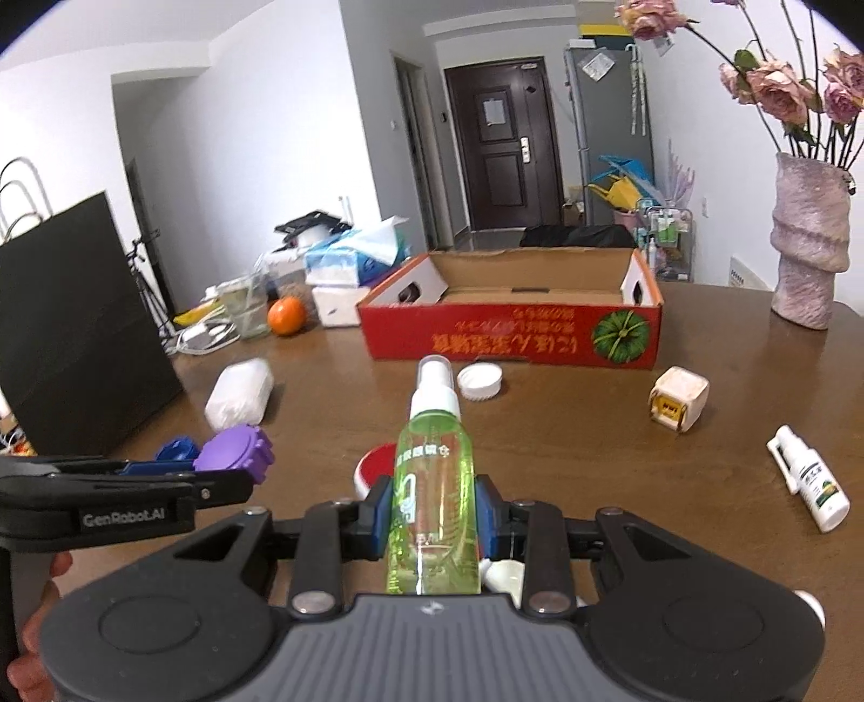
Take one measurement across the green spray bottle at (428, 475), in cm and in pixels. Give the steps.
Real size: about 2.7 cm
Edge pixels: (393, 475), (474, 475)
Size in the image = 474 - 393 = 81 px
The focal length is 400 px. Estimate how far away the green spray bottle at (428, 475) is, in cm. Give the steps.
Distance from the camera = focal length * real size / size in the image = 400 * 2.7 / 81 = 13.3 cm
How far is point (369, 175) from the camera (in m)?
2.535
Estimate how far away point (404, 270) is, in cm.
55.1
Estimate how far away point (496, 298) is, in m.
0.588
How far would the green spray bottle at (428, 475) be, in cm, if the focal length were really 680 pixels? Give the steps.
Distance from the camera = focal length * real size / size in the image = 680 * 2.7 / 81 = 22.7 cm
